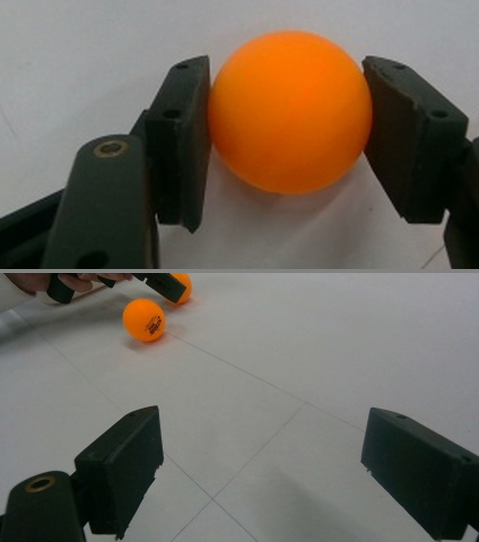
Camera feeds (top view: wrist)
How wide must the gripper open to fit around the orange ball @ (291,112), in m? That'd be about 0.039 metres.
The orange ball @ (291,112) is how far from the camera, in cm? 8.3 centimetres.
